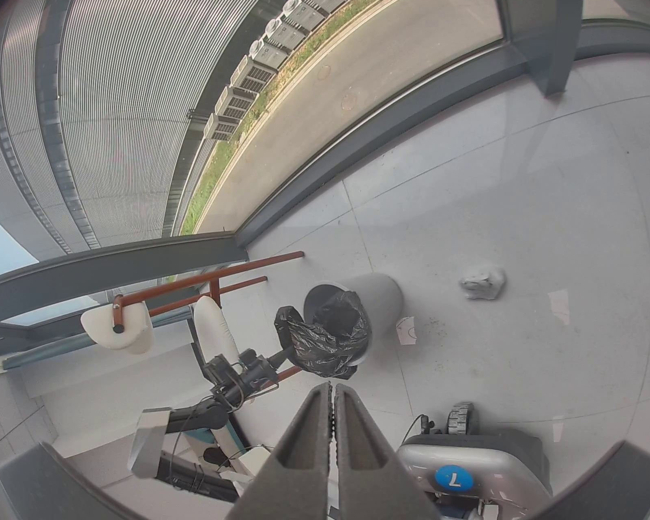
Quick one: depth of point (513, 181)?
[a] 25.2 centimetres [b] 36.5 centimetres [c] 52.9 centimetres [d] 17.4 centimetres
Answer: [b]
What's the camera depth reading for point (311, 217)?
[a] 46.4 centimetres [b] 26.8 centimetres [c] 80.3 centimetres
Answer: [c]
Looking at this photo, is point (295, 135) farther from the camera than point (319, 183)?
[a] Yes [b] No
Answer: [b]
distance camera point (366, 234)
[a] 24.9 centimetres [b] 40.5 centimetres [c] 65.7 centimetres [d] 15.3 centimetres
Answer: [c]
